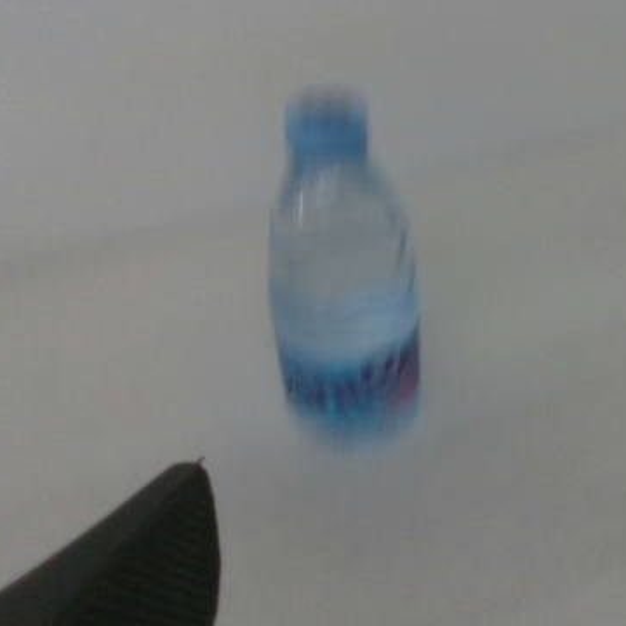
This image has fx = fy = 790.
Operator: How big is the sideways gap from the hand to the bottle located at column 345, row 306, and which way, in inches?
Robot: Looks like 1.5 in to the left.
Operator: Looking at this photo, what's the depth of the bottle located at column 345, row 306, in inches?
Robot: Its depth is about 12.7 in.
